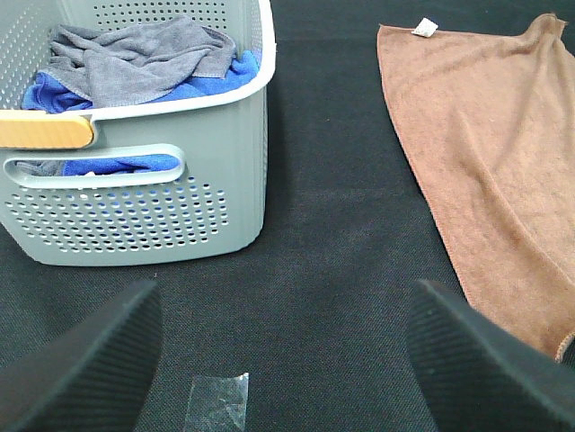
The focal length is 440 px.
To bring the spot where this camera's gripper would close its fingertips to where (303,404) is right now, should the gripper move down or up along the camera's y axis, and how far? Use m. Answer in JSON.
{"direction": "down", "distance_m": 0.129}

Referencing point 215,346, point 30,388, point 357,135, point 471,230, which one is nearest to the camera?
point 30,388

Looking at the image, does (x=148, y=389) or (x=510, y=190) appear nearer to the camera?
(x=148, y=389)

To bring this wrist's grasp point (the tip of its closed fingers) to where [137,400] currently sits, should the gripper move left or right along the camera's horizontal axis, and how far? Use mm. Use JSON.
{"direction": "left", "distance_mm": 34}

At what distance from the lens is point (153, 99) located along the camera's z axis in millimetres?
499

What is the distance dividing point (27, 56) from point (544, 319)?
0.578m

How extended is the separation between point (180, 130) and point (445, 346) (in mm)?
235

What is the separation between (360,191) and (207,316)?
0.217m

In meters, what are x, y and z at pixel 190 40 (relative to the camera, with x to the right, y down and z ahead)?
(-0.123, -0.203, 0.581)

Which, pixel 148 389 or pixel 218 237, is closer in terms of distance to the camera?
pixel 148 389

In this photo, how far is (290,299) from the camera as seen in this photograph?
0.407 metres

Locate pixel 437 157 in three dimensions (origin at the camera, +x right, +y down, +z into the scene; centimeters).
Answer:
(18.1, -4.6, 53.3)

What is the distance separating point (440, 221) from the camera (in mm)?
467

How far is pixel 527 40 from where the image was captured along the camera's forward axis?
680mm

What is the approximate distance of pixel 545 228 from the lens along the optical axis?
0.457 meters

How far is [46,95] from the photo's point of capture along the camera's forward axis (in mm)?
491

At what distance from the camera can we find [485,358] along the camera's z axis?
8.2 centimetres

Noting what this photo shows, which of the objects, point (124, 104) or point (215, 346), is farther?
point (124, 104)

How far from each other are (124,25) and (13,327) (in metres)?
0.406

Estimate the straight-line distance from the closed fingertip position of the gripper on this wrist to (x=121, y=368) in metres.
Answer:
0.044

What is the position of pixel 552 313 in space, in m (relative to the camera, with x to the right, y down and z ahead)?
(0.236, 0.103, 0.395)

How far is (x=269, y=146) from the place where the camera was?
54.5cm

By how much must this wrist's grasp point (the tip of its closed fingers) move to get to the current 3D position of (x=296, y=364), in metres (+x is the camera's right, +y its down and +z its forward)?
(0.009, 0.107, 0.246)

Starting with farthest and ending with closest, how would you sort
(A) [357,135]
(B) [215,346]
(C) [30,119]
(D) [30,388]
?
1. (A) [357,135]
2. (B) [215,346]
3. (C) [30,119]
4. (D) [30,388]

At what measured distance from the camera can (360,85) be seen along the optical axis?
0.631m

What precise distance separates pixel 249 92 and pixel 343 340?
0.224m

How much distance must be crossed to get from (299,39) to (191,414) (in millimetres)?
571
